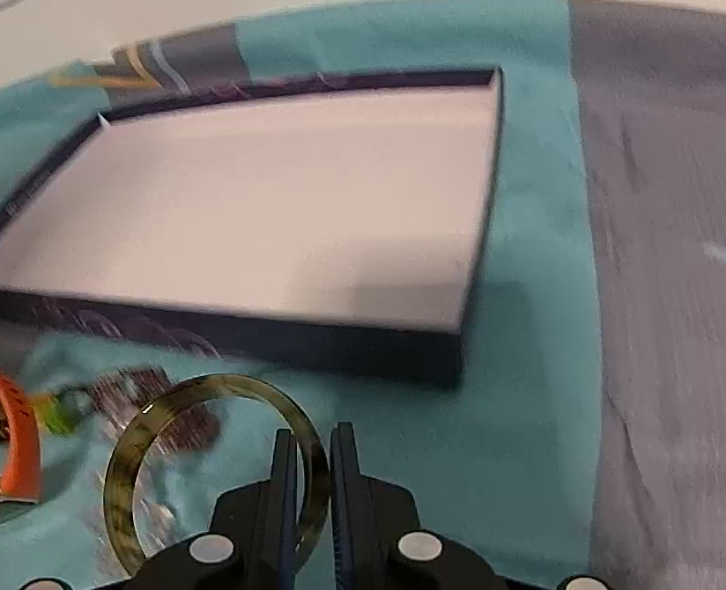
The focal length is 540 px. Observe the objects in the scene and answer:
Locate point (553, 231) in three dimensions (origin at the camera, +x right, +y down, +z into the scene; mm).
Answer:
(83, -28, 222)

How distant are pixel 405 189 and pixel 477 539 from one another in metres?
0.170

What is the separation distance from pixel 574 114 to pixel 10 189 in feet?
1.419

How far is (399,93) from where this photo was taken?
30.2 cm

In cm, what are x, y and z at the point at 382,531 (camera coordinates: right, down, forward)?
(0.4, 4.0, 8.6)

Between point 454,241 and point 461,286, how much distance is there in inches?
1.05

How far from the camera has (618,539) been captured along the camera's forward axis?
13.2cm

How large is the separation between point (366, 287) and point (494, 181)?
0.273 feet

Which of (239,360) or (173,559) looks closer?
(173,559)

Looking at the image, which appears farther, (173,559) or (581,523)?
(581,523)

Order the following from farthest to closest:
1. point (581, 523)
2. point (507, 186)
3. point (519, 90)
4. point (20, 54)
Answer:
point (20, 54)
point (519, 90)
point (507, 186)
point (581, 523)

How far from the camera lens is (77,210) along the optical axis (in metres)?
0.322

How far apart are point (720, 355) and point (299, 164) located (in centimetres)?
23.1

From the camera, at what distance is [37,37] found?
1.492 ft

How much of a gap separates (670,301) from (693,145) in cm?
11.8

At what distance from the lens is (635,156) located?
0.806 feet

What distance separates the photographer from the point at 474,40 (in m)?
0.346

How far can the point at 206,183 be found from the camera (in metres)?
0.303

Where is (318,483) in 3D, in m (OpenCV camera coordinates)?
(-0.010, 0.045, 0.122)

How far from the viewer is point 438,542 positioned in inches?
3.17

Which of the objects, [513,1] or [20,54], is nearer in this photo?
[513,1]

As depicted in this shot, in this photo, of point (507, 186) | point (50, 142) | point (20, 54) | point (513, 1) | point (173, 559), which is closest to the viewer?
point (173, 559)

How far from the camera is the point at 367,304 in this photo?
0.215m
